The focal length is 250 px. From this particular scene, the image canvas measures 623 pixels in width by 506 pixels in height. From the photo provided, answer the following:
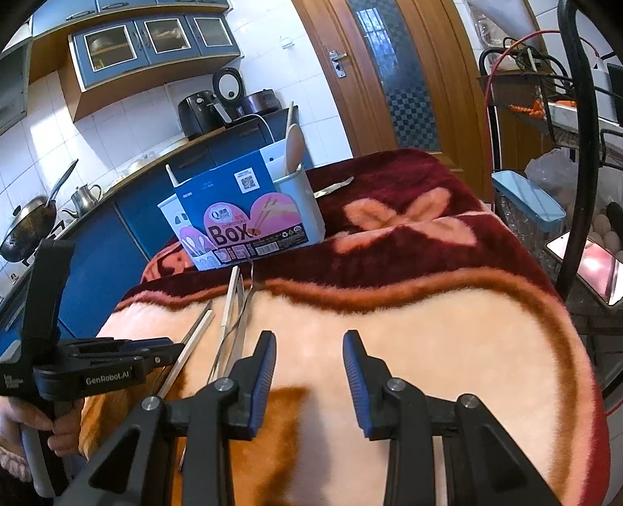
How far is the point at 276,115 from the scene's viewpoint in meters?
1.31

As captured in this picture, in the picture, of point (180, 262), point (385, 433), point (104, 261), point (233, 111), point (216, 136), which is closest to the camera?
point (385, 433)

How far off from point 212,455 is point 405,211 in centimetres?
30.2

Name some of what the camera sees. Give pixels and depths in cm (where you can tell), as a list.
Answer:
- phone (590, 268)
- blanket-covered table (451, 337): 13.1 cm
- spoon (334, 186): 39.8 cm
- wire rack (529, 235)

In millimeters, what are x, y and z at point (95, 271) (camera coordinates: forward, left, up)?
(566, 671, -39)

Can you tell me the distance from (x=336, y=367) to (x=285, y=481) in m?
0.08

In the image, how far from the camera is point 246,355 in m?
0.18

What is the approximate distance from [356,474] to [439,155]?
1524 millimetres

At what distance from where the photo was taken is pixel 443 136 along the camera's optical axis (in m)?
1.17

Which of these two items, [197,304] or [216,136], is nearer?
[197,304]

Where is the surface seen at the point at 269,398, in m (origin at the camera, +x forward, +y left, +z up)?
(0.139, 0.027, -0.092)

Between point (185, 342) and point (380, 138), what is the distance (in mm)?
1465

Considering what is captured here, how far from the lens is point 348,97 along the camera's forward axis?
4.114 ft

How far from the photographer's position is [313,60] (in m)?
1.19

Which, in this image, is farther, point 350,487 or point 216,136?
point 216,136

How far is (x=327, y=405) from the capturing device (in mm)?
124

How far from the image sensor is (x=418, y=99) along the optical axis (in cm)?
110.7

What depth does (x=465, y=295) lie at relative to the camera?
0.15 metres
